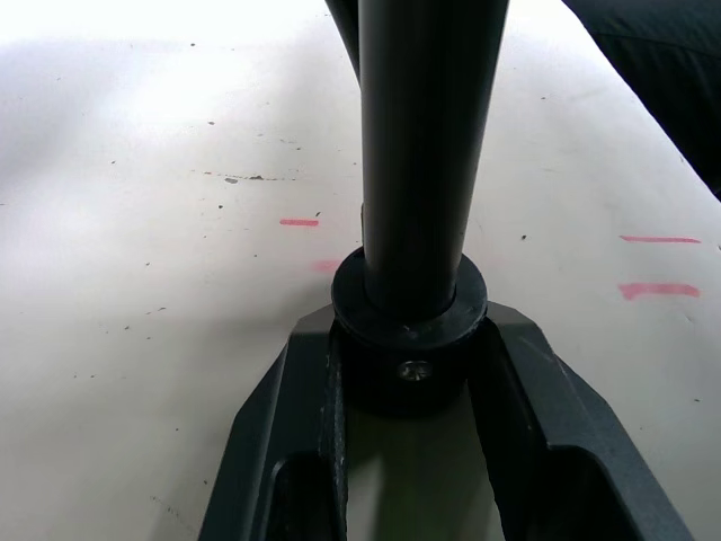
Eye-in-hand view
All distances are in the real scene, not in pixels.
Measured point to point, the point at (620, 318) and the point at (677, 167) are 0.08 metres apart.
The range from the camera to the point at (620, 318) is 0.11 metres.
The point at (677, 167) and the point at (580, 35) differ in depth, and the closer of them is the point at (677, 167).
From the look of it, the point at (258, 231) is 0.13 metres from the camera.
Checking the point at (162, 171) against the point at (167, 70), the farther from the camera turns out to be the point at (167, 70).
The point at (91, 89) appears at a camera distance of 0.18 metres.
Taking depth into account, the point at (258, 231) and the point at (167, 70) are 0.12 metres apart.
